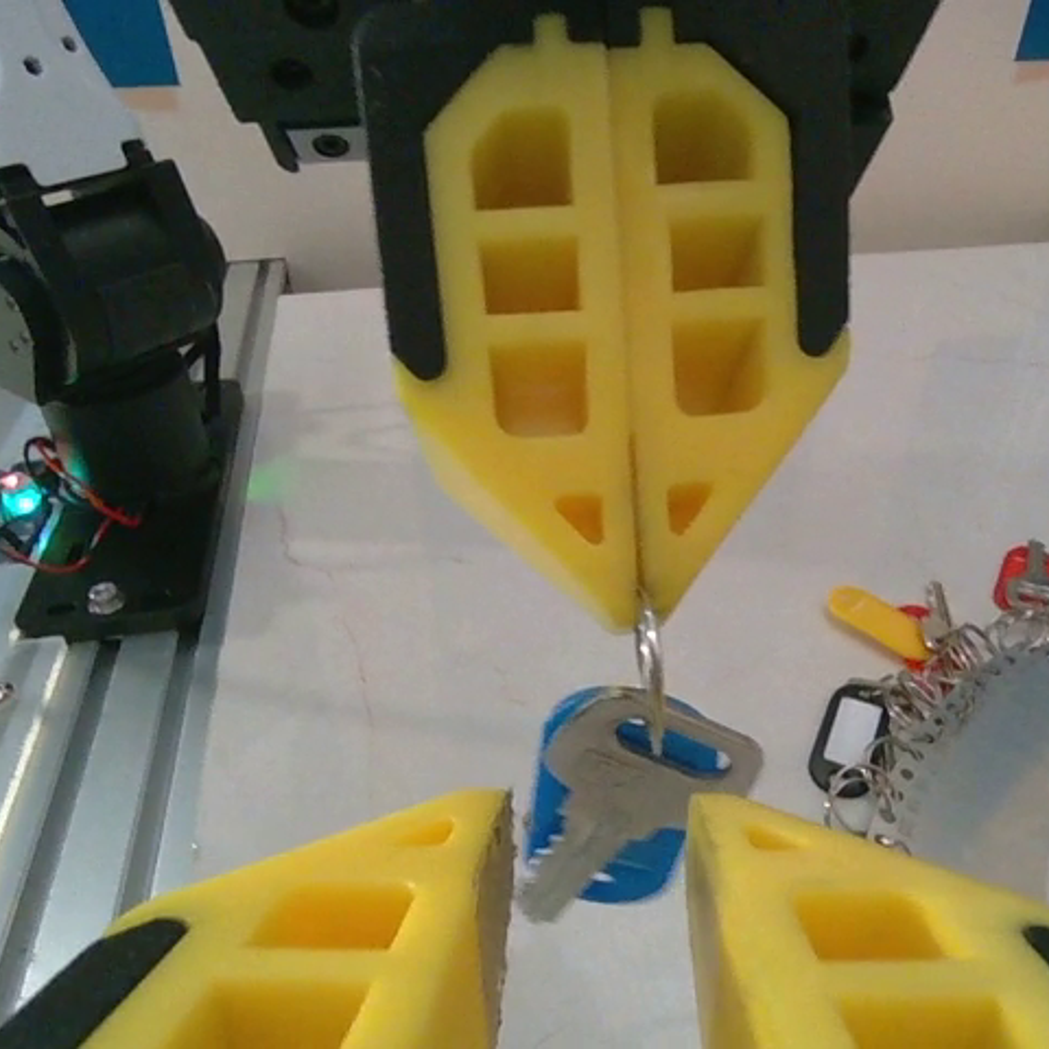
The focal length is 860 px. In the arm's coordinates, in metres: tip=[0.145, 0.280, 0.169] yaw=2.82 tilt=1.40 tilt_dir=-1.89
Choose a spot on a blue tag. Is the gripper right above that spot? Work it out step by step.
Blue tag: pixel (643, 866)
Where the gripper would land: below the picture
Error right in the picture ≈ 0.008 m
Error up in the picture ≈ 0.018 m
Picture right, in the arm's axes = (cos(yaw), sin(yaw)) = (cos(2.82), sin(2.82)) = (-0.949, 0.316)
Picture up, in the arm's axes = (-sin(yaw), cos(yaw)) = (-0.316, -0.949)
Move = error right × picture right + error up × picture up = 0.008 × (-0.949, 0.316) + 0.018 × (-0.316, -0.949) = (-0.013, -0.015) m
New position = tip + move = (0.145, 0.280) + (-0.013, -0.015) = (0.132, 0.265) m
Length of the move = √((-0.013)² + (-0.015)²) = 0.01985 m
Lined up (within 0.02 m)? 0.01985 < 0.02, so yes
